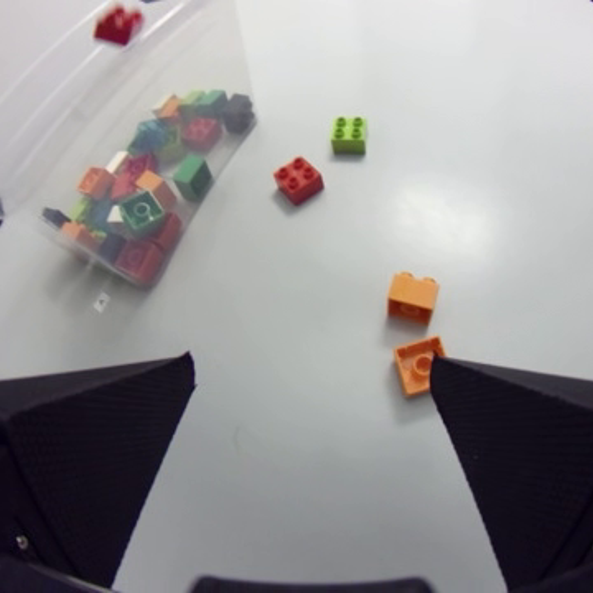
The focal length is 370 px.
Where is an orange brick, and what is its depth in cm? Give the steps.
Pixel: (412, 294)
Edge pixels: (389, 291), (434, 302)
Size in pixels = sqrt((434 - 389)^2 + (302 - 291)^2) = 46 px
Actual size ≈ 3.0 cm
Distance from the camera = focal length * actual size / size in pixels = 370 * 3.0 / 46 = 24.1 cm
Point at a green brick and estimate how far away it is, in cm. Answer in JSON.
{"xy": [191, 178], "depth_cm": 31.9}
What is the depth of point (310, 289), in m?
0.287
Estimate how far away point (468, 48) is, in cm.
40.4
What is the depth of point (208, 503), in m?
0.223
